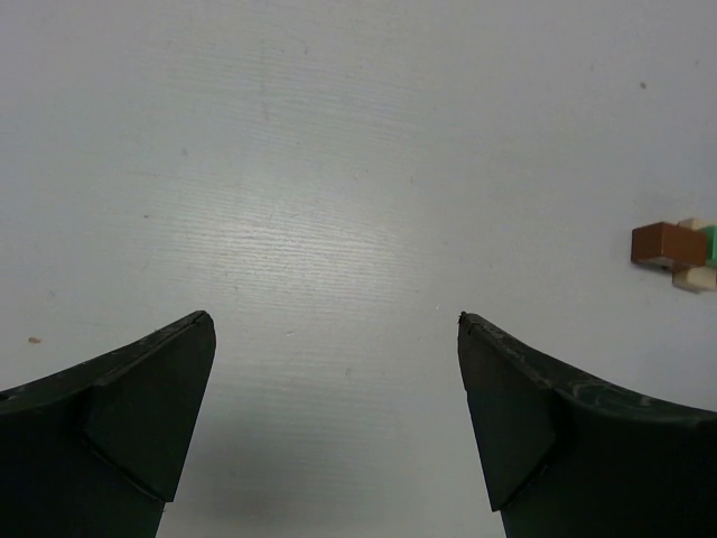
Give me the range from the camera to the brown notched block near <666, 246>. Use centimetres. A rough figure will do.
35 cm

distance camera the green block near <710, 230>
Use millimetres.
363 mm

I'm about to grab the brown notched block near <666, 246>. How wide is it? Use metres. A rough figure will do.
0.03 m

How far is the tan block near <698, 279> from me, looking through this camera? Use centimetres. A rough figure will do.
37 cm

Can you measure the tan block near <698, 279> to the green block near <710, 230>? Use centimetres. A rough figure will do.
4 cm

